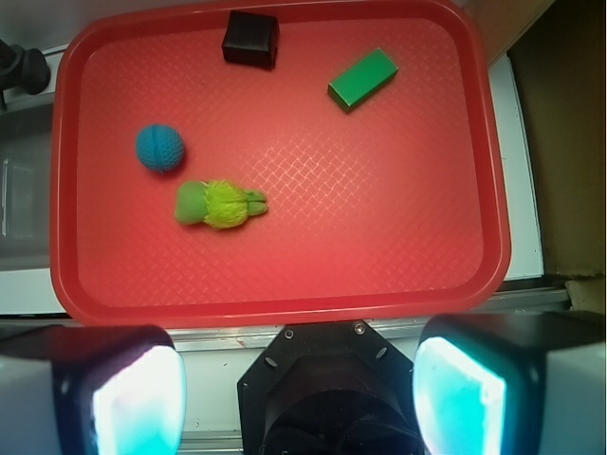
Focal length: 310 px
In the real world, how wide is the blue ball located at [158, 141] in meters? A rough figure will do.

0.04 m

